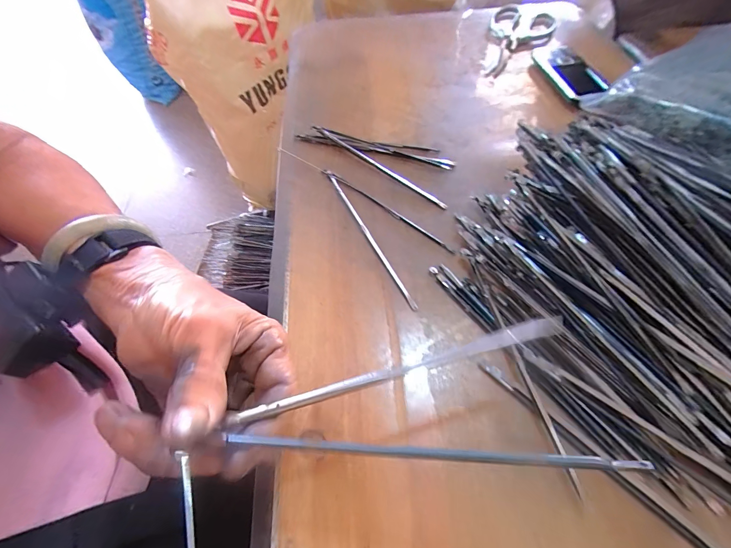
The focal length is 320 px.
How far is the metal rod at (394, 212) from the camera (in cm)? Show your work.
Edges: (325, 171), (454, 252)
Real span ≈ 15.2 cm
Span in pixels = sqrt((454 - 325)^2 + (252 - 171)^2) = 152 px
Depth = focal length * real span / span in pixels = 320 * 15.2 / 152 = 32.0 cm
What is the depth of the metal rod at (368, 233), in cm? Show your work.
Edges: (327, 171), (417, 310)
Real span ≈ 15.8 cm
Span in pixels = sqrt((417 - 327)^2 + (310 - 171)^2) = 166 px
Depth = focal length * real span / span in pixels = 320 * 15.8 / 166 = 30.5 cm
